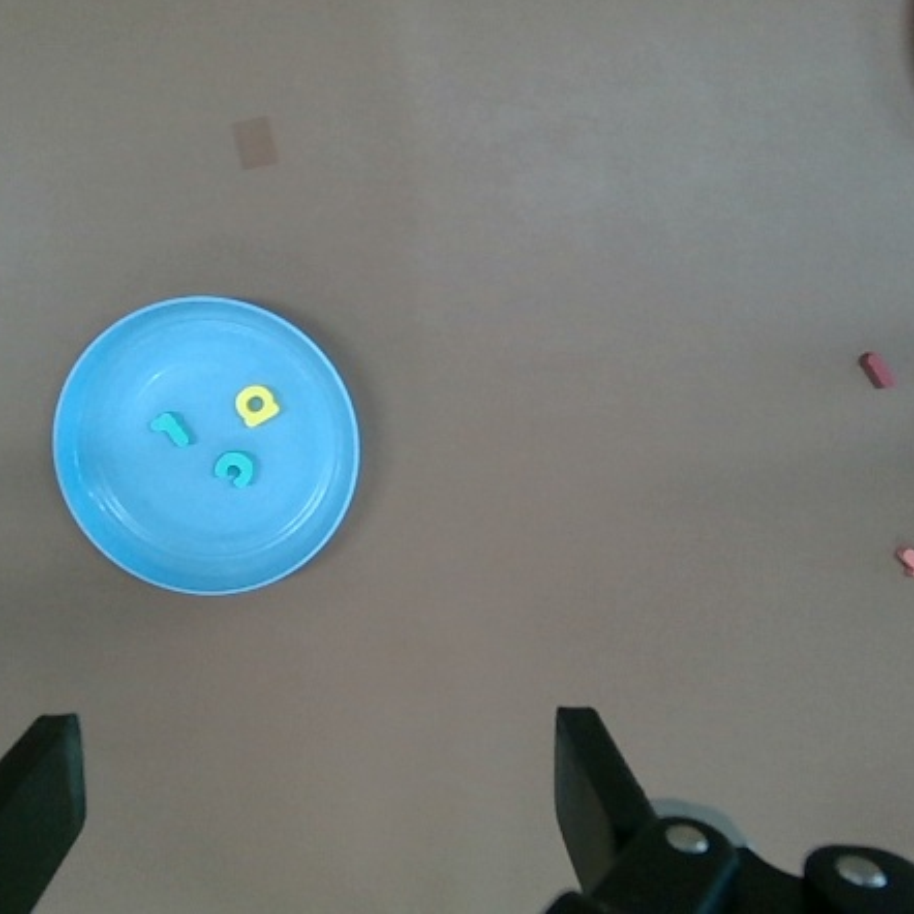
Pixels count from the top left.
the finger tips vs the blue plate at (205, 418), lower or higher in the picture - Lower.
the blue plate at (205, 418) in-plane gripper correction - Left by 10.3 centimeters, up by 3.5 centimeters.
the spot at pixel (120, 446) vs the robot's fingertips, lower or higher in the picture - Higher.
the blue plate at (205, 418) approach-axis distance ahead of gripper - 37.3 centimeters.
